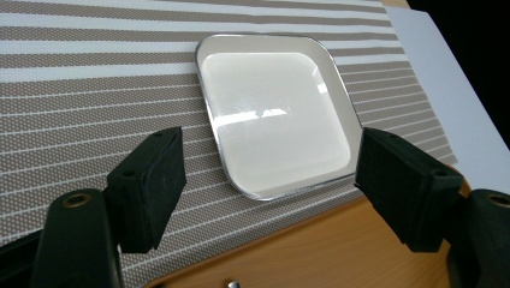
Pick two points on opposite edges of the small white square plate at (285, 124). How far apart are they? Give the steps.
Physical size ≈ 15.2 cm
Edges: (259, 34), (304, 188)
Size in pixels = √((304 - 259)² + (188 - 34)²) = 160 px
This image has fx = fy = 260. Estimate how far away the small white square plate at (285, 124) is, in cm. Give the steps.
Distance from the camera = focal length · physical size / size in pixels = 260 · 15.2 / 160 = 24.7 cm
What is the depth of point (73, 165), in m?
0.171
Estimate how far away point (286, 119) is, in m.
0.249
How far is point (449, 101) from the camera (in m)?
0.379
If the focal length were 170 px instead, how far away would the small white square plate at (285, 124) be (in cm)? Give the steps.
Distance from the camera = focal length · physical size / size in pixels = 170 · 15.2 / 160 = 16.1 cm
